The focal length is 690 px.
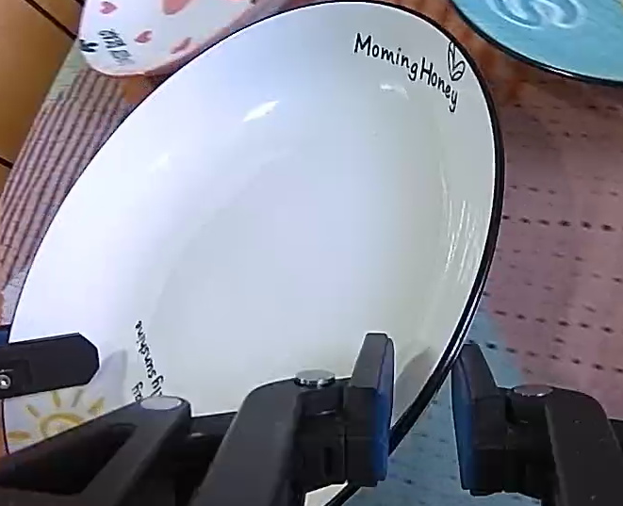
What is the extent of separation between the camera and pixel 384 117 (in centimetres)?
19.7

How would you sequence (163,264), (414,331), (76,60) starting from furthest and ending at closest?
(76,60) → (163,264) → (414,331)

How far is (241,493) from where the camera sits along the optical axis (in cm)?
7.2

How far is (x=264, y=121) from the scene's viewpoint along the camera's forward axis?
0.760 ft

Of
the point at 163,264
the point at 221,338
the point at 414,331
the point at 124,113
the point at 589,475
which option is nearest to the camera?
the point at 589,475

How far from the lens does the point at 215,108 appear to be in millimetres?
239

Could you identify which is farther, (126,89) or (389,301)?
(126,89)

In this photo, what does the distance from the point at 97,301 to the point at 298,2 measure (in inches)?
6.75

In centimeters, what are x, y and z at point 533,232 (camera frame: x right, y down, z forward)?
(6.7, -0.6, 20.6)

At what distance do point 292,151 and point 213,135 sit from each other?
3.5cm

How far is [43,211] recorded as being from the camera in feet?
1.28

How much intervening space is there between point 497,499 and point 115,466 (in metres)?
0.14

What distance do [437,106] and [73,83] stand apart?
1.070ft

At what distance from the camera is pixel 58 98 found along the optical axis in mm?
438

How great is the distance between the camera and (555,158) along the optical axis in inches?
8.29

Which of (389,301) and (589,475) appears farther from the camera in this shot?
(389,301)

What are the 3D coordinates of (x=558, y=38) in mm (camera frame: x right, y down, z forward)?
(77, -68, 206)

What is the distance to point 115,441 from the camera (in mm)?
89

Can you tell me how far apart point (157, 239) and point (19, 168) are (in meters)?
0.24

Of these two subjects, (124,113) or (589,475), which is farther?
(124,113)

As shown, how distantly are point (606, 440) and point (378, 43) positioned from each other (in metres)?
0.14

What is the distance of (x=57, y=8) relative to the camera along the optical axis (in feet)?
2.02

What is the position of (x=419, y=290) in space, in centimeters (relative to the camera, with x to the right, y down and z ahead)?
(2.6, 0.9, 16.8)
